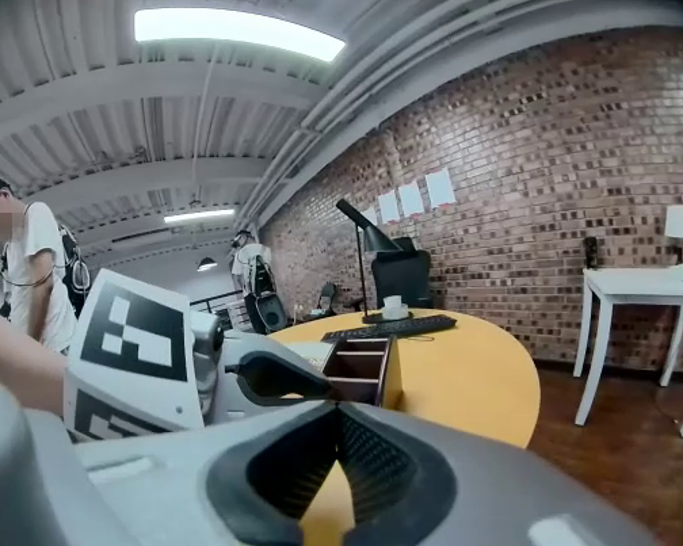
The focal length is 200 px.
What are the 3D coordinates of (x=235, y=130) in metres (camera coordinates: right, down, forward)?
(-1.332, -1.856, 2.211)

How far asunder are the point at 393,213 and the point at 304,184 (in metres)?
1.72

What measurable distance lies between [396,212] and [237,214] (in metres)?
3.73

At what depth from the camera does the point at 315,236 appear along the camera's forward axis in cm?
311.8

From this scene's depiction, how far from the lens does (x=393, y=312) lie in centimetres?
79.1

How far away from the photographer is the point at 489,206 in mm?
1329

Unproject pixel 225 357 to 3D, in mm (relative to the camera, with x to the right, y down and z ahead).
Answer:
(-92, 65, 140)

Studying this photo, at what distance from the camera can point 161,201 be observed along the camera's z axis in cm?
303.5

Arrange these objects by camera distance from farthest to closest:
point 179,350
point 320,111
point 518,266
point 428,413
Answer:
point 320,111 → point 518,266 → point 428,413 → point 179,350

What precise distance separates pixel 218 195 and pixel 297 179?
1808 mm

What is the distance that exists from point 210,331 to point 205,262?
5169 millimetres

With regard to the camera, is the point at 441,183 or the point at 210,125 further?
the point at 210,125

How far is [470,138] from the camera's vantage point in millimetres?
1318

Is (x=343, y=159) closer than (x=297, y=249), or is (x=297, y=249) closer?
(x=343, y=159)

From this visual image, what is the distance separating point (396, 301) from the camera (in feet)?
2.66

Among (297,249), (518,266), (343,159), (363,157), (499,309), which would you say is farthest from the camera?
(297,249)

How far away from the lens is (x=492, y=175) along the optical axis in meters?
1.27

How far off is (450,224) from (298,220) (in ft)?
8.08

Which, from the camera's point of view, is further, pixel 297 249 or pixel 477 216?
pixel 297 249

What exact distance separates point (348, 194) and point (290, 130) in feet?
4.26

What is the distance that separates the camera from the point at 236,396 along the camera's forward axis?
117 mm

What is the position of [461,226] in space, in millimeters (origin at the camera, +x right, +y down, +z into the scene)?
(969, -392, 1531)

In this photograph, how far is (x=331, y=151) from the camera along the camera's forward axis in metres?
2.49
